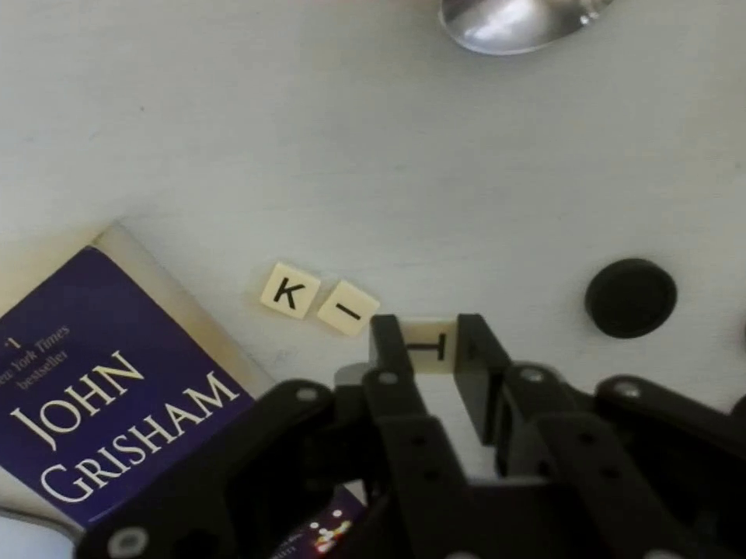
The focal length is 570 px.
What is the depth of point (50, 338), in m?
0.20
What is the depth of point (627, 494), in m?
0.08
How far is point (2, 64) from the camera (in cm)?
18.4
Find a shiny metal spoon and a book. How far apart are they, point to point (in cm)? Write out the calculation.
Shiny metal spoon: pixel (496, 26), depth: about 15.8 cm
Book: pixel (105, 377), depth: about 20.3 cm
Difference in the image plane: about 16.4 cm
Depth difference = 20.3 - 15.8 = 4.5 cm
Total distance = sqrt(difference in the image plane^2 + depth difference^2) = sqrt(16.4^2 + 4.5^2) = 17.0 cm
